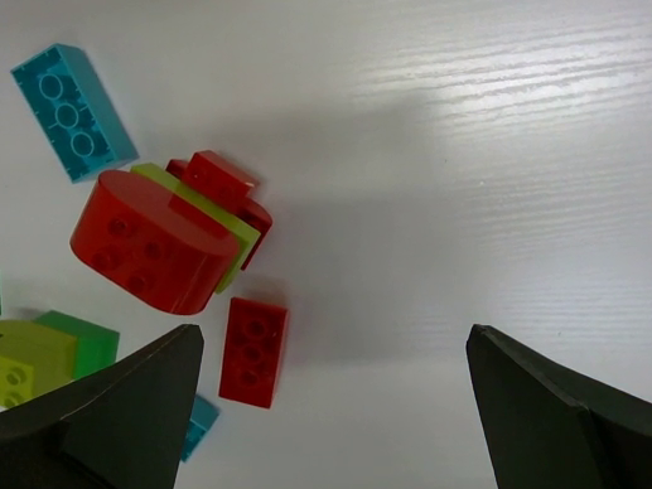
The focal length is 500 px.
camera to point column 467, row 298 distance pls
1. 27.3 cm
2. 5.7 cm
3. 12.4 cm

1. 27.3 cm

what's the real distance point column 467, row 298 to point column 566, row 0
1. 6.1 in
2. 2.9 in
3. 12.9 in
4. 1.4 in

1. 6.1 in

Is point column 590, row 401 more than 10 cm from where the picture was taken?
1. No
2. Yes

1. No

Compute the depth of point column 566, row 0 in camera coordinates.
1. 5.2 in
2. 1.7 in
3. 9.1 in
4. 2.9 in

3. 9.1 in

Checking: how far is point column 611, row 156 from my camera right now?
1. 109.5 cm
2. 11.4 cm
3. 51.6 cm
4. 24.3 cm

4. 24.3 cm

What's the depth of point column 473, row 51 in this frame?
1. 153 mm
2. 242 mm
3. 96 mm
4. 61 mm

2. 242 mm

